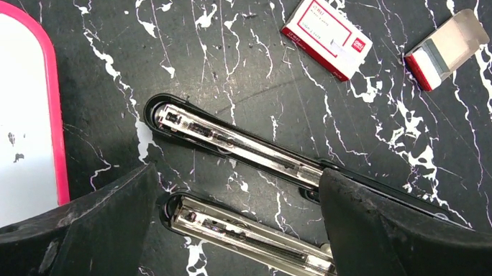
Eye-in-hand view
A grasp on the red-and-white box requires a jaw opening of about 4.2cm.
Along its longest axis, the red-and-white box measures 6.9cm.
